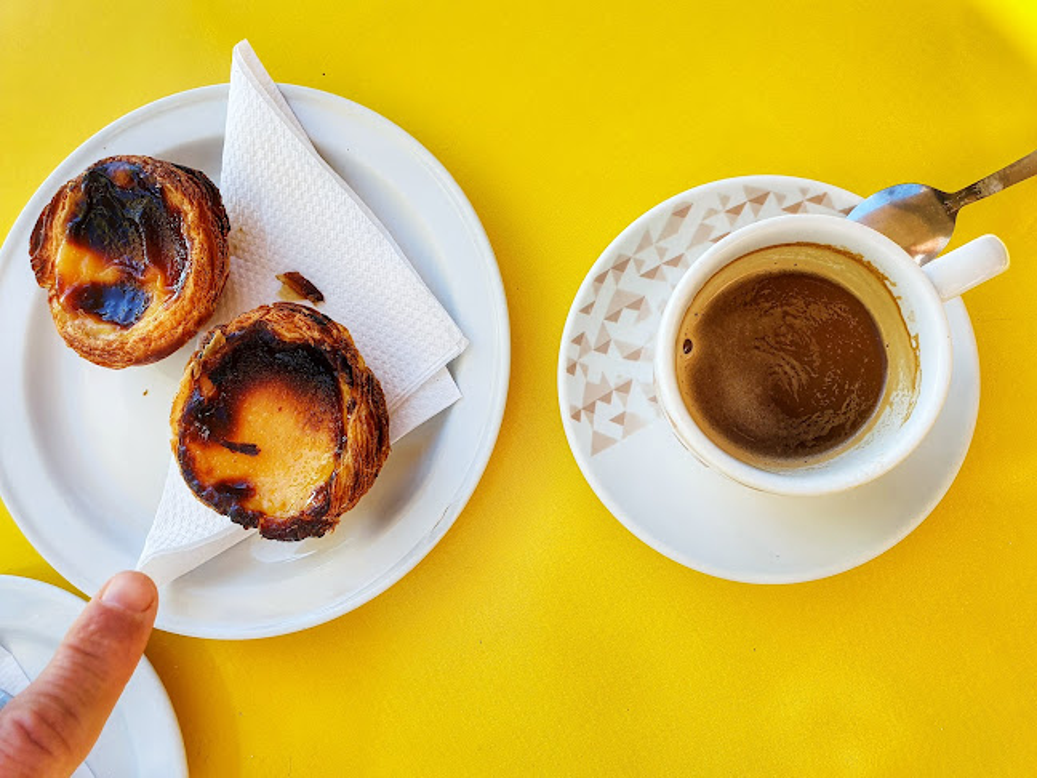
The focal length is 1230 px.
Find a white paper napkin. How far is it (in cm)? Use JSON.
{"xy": [335, 263], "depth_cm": 37.9}
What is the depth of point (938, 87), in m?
0.396
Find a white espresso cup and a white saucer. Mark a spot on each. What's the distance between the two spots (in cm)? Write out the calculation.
White espresso cup: at (914, 314), depth ≈ 32.1 cm
White saucer: at (668, 468), depth ≈ 34.9 cm
Gap in the image plane ≈ 7.4 cm
Depth gap = 34.9 − 32.1 = 2.8 cm
Total distance = √(gap in the image plane² + depth gap²) = √(7.4² + 2.8²) = 7.9 cm
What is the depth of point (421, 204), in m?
0.382
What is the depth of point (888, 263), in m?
0.317
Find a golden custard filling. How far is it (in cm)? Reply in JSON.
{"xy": [263, 429], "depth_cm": 36.6}
